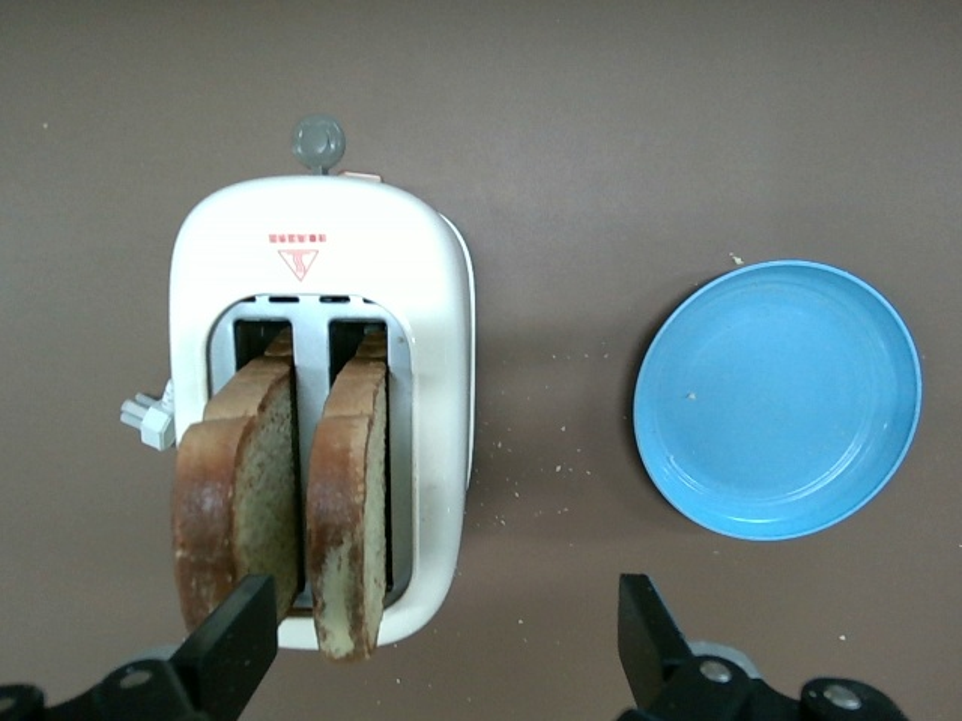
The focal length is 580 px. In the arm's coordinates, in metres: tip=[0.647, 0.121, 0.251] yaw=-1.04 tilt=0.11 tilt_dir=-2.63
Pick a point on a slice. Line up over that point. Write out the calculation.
Slice: at (349, 451)
Where the gripper would land: (464, 456)
Error right in the picture ≈ -0.034 m
Error up in the picture ≈ 0.028 m
Picture right, in the arm's axes = (cos(yaw), sin(yaw)) = (cos(-1.04), sin(-1.04)) = (0.506, -0.862)
Picture up, in the arm's axes = (-sin(yaw), cos(yaw)) = (0.862, 0.506)
Move = error right · picture right + error up · picture up = -0.034 · (0.506, -0.862) + 0.028 · (0.862, 0.506) = (0.007, 0.043) m
New position = tip + move = (0.647, 0.121) + (0.007, 0.043) = (0.654, 0.164) m
Distance to move = √(0.007² + 0.043²) = 0.044 m
Lined up before the move (within 0.02 m)? 0.044 ≥ 0.02, so no
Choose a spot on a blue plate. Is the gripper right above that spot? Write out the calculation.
Blue plate: at (779, 386)
Where the gripper would land: (464, 456)
Error right in the picture ≈ 0.220 m
Error up in the picture ≈ -0.005 m, ignoring height (the point only appears above the landing spot because of the viewpoint)
Picture right, in the arm's axes = (cos(yaw), sin(yaw)) = (cos(-1.04), sin(-1.04)) = (0.506, -0.862)
Picture up, in the arm's axes = (-sin(yaw), cos(yaw)) = (0.862, 0.506)
Move = error right · picture right + error up · picture up = 0.220 · (0.506, -0.862) + (-0.005) · (0.862, 0.506) = (0.107, -0.192) m
New position = tip + move = (0.647, 0.121) + (0.107, -0.192) = (0.754, -0.071) m
Distance to move = √(0.107² + (-0.192)²) = 0.220 m
Lined up (within 0.02 m)? 0.220 ≥ 0.02, so no
